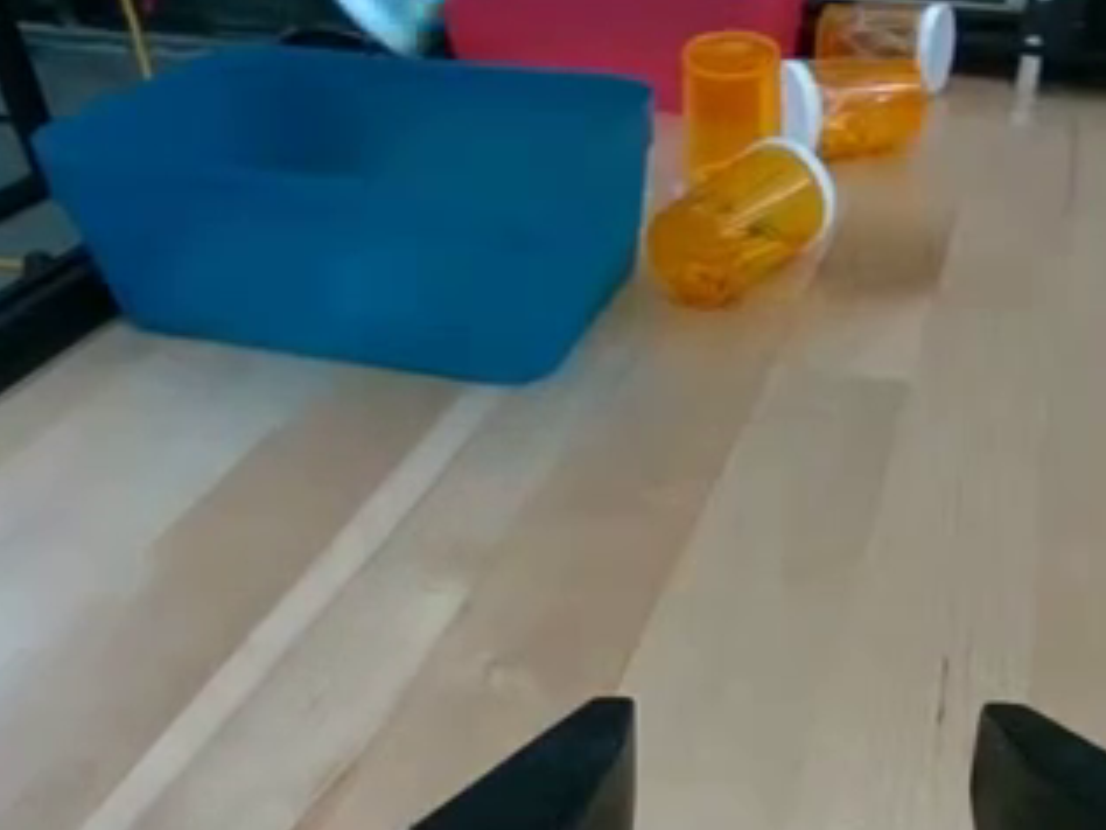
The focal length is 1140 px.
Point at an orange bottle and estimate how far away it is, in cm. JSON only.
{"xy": [747, 218], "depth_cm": 41.8}
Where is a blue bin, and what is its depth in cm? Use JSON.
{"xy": [341, 204], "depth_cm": 34.6}
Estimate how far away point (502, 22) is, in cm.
59.6
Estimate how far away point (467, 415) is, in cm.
36.7
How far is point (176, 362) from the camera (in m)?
0.395
